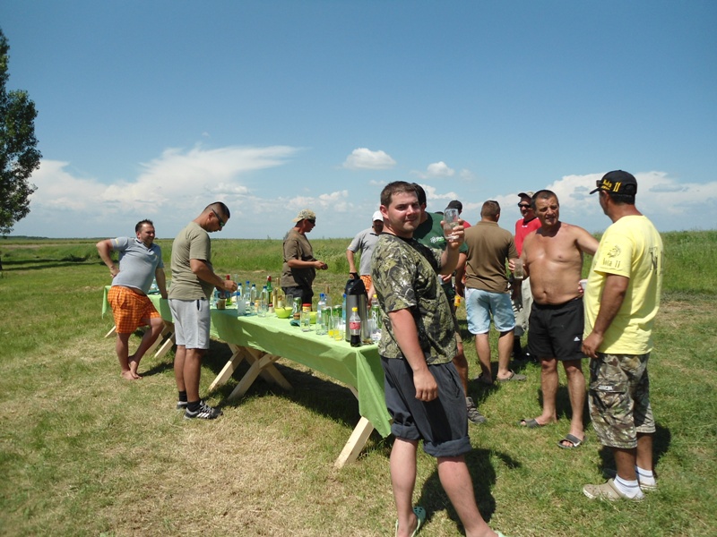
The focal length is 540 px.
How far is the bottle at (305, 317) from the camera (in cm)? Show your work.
Opposite edges: (306, 303), (304, 331)
Real span ≈ 19.4 cm
Span in pixels = √((306 - 304)² + (331 - 303)²) = 28 px
Depth = focal length × real span / span in pixels = 540 × 19.4 / 28 = 374.1 cm
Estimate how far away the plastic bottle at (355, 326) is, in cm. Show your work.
Opposite edges: (354, 306), (354, 347)
Real span ≈ 23.6 cm
Span in pixels = 347 - 306 = 41 px
Depth = focal length × real span / span in pixels = 540 × 23.6 / 41 = 310.8 cm
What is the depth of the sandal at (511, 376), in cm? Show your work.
Opposite edges: (496, 377), (526, 376)
Real span ≈ 29.0 cm
Span in pixels = √((526 - 496)² + (377 - 376)²) = 30 px
Depth = focal length × real span / span in pixels = 540 × 29.0 / 30 = 522.0 cm
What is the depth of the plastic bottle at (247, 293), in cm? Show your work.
Opposite edges: (247, 280), (248, 310)
Real span ≈ 29.0 cm
Span in pixels = √((248 - 247)² + (310 - 280)²) = 30 px
Depth = focal length × real span / span in pixels = 540 × 29.0 / 30 = 522.0 cm
